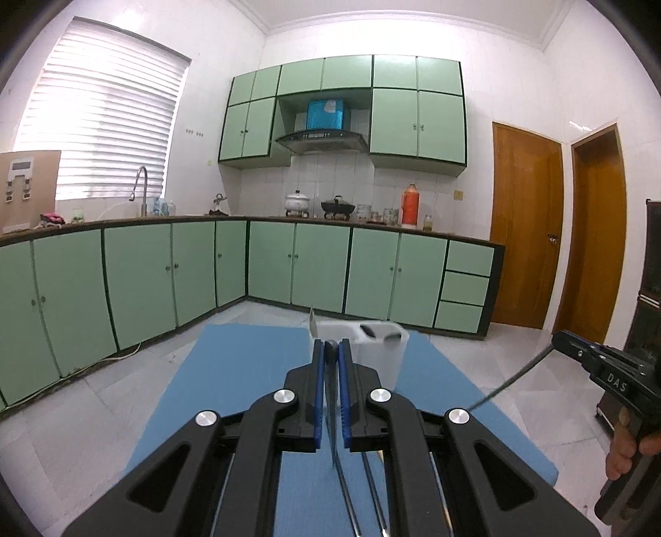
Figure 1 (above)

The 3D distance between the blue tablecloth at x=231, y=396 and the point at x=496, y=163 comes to 8.7 feet.
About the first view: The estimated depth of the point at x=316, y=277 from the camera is 6.7 feet.
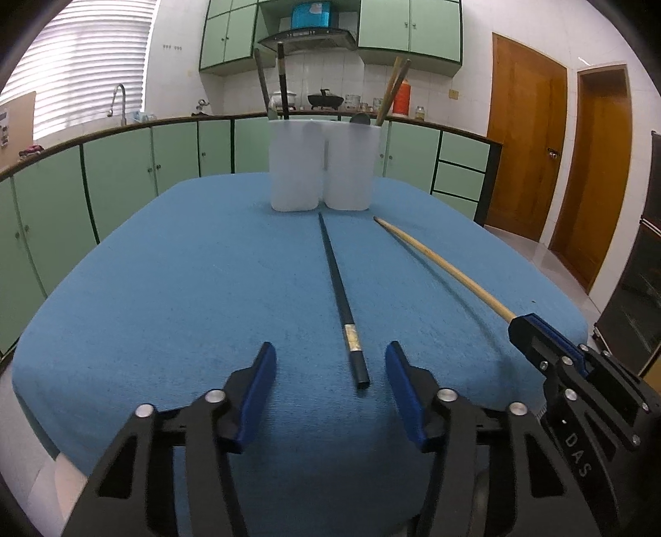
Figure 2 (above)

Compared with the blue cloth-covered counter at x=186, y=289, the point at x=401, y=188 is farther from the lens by 1.1 feet.
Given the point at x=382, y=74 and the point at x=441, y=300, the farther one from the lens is the point at x=382, y=74.
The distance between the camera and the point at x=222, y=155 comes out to 5.8 feet.
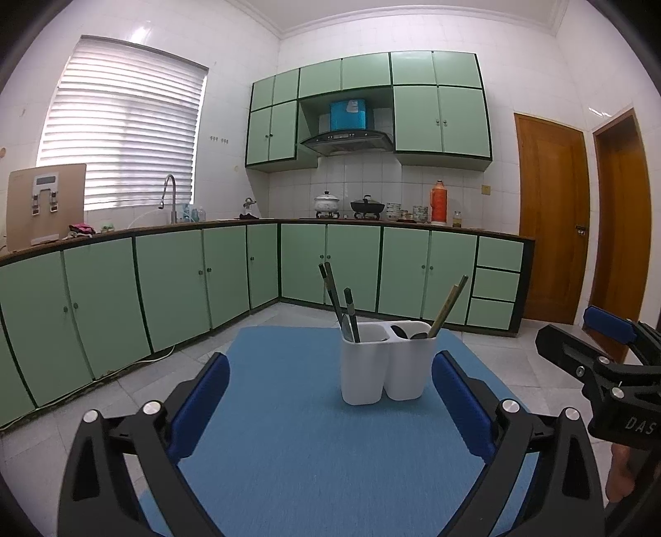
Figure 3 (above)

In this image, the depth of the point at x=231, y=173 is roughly 7.3 feet.
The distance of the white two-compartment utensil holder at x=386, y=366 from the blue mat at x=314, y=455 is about 0.6 feet.
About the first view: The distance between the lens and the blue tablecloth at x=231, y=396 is 1.2 feet.
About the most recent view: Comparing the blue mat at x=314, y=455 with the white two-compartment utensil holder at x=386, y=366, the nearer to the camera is the blue mat.
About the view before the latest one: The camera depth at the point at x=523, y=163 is 5.5 feet.
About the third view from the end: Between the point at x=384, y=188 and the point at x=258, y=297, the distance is 5.1 feet.
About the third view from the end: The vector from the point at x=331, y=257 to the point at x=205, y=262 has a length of 3.1 feet.
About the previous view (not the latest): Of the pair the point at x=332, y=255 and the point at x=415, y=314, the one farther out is the point at x=332, y=255.
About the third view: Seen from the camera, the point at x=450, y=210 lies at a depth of 6.8 feet.
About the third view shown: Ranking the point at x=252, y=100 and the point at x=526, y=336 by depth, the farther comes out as the point at x=252, y=100.
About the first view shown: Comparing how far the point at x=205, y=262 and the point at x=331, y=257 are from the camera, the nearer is the point at x=205, y=262.
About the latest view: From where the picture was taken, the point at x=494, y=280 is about 5.2 feet away.
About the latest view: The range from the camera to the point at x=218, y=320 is 5.5 feet.
